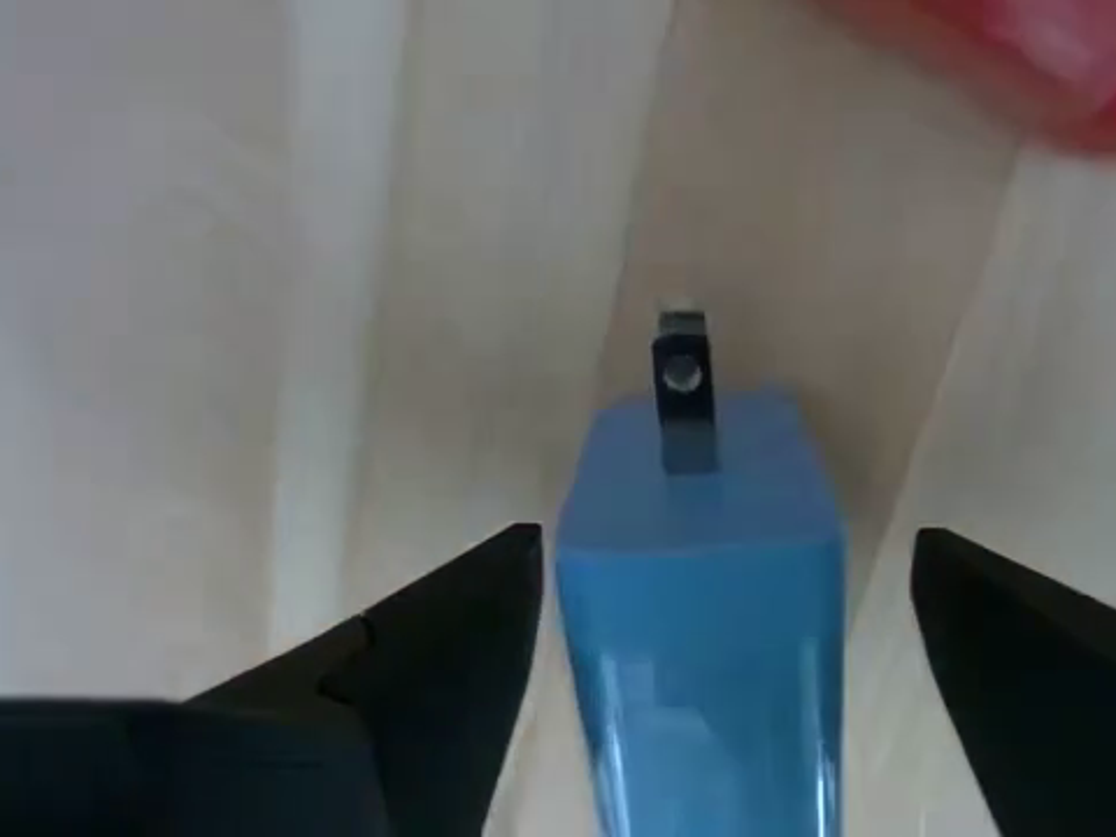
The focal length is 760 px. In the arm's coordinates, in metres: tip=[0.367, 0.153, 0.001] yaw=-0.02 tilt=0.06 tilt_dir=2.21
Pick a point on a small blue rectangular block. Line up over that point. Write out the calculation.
Small blue rectangular block: pixel (698, 580)
Where the gripper would land: (724, 557)
Error right in the image ~ -0.004 m
Error up in the image ~ 0.015 m (measured parallel to the ground, though from here the point appears below the landing spot)
Image right, in the arm's axes = (cos(yaw), sin(yaw)) = (cos(-0.02), sin(-0.02)) = (1.000, -0.020)
Image up, in the arm's axes = (-sin(yaw), cos(yaw)) = (0.020, 1.000)
Move = error right * image right + error up * image up = -0.004 * (1.000, -0.020) + 0.015 * (0.020, 1.000) = (-0.004, 0.015) m
Target = tip + move = (0.367, 0.153) + (-0.004, 0.015) = (0.363, 0.168) m
Length of the move = sqrt((-0.004)**2 + 0.015**2) = 0.016 m
Lined up to begin with (within 0.02 m)? 0.016 < 0.02, so yes
